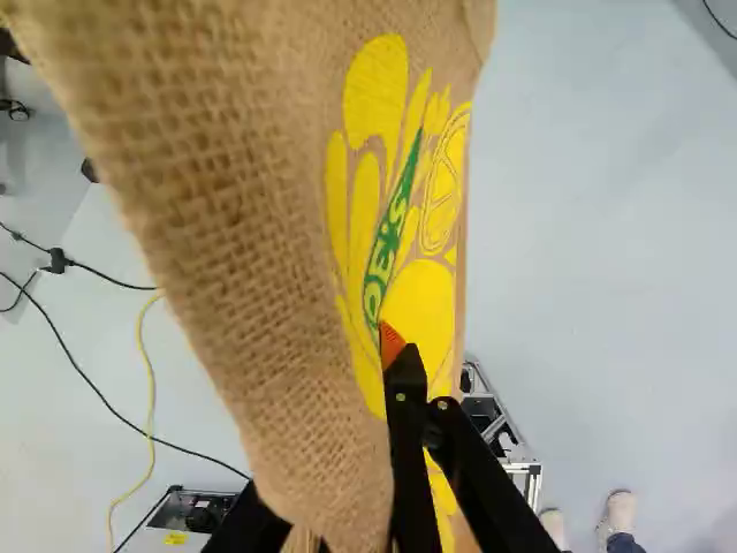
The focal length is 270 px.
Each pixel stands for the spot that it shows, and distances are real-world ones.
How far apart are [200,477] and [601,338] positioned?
6.287 feet

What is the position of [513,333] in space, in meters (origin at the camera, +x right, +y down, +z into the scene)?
(0.512, 0.171, 1.061)

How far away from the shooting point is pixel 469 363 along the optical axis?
1.02m

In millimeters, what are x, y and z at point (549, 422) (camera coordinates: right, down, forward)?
(694, 543, 1120)

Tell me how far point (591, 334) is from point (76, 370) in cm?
228.4

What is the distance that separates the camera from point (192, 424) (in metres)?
1.29

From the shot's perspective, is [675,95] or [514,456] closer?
[514,456]

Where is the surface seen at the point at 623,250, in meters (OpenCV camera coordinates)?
(0.858, -0.136, 0.961)

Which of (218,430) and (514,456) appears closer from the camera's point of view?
(514,456)

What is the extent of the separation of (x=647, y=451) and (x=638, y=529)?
41.3 centimetres

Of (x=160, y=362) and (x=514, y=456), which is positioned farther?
(x=160, y=362)

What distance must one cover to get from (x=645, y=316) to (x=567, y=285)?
314 millimetres

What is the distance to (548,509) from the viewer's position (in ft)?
3.91

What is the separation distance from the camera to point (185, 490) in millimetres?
1381

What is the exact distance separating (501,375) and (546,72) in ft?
3.50

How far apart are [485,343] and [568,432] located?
0.52 meters

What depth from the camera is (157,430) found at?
1316mm

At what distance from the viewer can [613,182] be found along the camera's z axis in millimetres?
919

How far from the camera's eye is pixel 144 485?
1.40 m

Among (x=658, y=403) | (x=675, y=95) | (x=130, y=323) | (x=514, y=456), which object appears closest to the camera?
(x=514, y=456)

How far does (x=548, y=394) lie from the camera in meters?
1.10

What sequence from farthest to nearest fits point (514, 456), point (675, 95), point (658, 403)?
1. point (658, 403)
2. point (675, 95)
3. point (514, 456)

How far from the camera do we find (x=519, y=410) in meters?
1.12
